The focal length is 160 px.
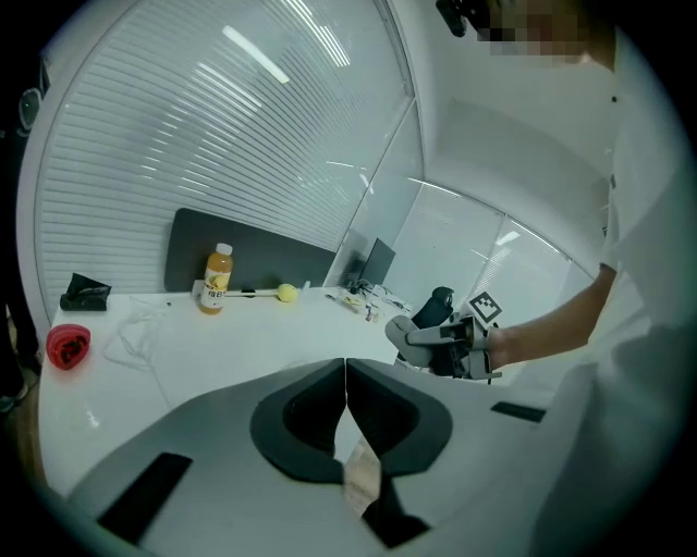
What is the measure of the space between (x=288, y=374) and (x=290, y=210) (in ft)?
1.920

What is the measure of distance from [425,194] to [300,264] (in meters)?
1.925

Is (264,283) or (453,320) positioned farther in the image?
(264,283)

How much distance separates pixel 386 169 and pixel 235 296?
1123mm

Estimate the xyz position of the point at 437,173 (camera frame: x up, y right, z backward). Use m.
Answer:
(1.353, 1.165, -1.723)

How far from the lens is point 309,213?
644 mm

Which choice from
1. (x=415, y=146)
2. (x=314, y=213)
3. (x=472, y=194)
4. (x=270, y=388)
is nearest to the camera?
(x=270, y=388)

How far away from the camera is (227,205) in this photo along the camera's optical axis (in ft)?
1.189

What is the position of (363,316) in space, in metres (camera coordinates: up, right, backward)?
(-0.205, 0.097, -0.897)

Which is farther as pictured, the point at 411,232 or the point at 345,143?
the point at 411,232

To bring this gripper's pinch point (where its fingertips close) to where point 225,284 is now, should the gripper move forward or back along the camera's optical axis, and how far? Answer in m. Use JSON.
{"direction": "forward", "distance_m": 0.259}

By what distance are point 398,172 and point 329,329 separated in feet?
4.106

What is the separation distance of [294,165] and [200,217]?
13.05 inches

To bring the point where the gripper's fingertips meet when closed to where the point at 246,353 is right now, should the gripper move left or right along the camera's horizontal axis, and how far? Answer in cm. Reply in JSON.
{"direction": "left", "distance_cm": 23.6}

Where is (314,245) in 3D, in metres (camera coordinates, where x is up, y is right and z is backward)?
(0.156, -0.144, -0.736)

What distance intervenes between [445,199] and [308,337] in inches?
85.32

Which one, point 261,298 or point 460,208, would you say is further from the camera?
point 460,208

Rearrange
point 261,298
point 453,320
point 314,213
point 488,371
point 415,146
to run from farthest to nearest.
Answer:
point 415,146, point 314,213, point 261,298, point 453,320, point 488,371

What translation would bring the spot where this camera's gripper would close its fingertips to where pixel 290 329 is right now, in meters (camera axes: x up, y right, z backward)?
(-0.105, -0.184, -0.385)

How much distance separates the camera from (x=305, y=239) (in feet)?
2.291

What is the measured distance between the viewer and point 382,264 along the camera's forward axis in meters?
1.357

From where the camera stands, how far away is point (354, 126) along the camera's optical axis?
567mm

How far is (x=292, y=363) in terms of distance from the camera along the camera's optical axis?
370mm

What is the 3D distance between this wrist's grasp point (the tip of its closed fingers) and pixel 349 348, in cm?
47.6

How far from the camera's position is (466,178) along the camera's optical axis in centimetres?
157.8

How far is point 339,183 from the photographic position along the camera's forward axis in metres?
0.690

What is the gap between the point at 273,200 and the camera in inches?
18.79
